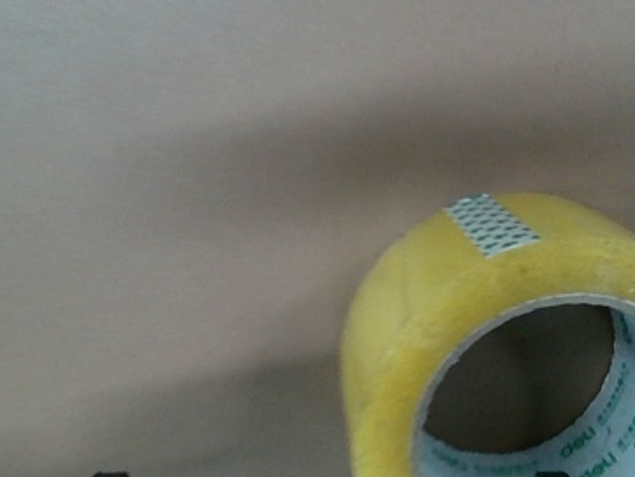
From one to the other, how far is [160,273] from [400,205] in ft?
0.233

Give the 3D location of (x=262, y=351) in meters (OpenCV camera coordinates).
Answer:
(-0.016, 0.034, 0.207)

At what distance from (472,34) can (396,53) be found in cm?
2.2

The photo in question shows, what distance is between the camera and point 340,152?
19.1 cm

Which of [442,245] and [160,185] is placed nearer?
[442,245]

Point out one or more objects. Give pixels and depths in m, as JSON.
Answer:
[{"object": "tape", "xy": [389, 382], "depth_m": 0.149}]

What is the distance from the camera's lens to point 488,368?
0.204m

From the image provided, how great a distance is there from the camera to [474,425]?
0.209 meters

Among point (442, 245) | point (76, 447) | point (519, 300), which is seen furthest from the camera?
point (76, 447)

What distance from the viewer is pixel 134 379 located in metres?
0.207

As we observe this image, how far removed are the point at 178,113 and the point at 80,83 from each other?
0.026m

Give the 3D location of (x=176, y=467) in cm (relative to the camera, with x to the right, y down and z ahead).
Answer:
(-4.3, 7.1, 21.5)

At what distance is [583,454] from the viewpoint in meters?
0.194

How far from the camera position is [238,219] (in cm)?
19.5

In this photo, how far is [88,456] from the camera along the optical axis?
0.213 metres

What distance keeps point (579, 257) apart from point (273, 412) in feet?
0.360

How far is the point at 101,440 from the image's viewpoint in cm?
21.2

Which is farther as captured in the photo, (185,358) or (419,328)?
(185,358)
